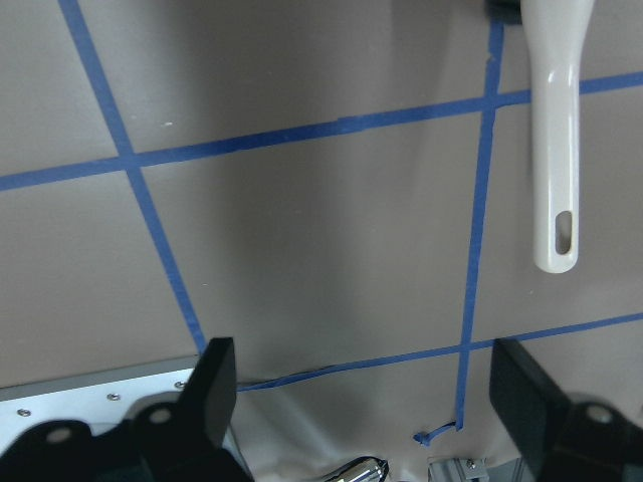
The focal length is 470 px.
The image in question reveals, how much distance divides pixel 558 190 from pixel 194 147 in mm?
223

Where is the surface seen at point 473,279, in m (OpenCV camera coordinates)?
(0.125, 0.034, 0.406)

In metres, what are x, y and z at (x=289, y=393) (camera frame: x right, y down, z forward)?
(-0.039, 0.151, 0.461)

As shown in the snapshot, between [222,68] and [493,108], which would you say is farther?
[493,108]

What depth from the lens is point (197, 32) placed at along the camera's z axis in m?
0.265

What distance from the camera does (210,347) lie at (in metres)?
0.134

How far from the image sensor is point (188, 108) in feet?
0.947

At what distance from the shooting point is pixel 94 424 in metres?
0.428

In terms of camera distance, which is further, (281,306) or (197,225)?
(281,306)

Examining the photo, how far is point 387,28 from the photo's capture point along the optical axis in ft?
0.908

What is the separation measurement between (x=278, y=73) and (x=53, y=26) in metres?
0.124

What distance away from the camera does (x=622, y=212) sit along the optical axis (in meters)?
0.383

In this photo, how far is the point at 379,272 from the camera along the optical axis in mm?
388

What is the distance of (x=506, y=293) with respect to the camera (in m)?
0.421

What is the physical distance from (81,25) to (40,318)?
0.232m

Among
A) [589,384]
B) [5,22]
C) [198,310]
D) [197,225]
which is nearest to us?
[5,22]

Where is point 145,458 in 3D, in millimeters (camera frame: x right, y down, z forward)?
(-36, 42, 91)

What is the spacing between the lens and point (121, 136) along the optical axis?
29.3 cm

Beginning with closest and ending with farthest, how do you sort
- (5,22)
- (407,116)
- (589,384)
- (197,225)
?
(5,22)
(407,116)
(197,225)
(589,384)

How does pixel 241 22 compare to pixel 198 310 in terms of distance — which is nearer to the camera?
pixel 241 22

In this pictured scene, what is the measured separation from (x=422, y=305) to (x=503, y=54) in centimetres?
21.5

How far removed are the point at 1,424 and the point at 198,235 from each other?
270 millimetres

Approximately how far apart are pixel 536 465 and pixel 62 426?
10.9 cm
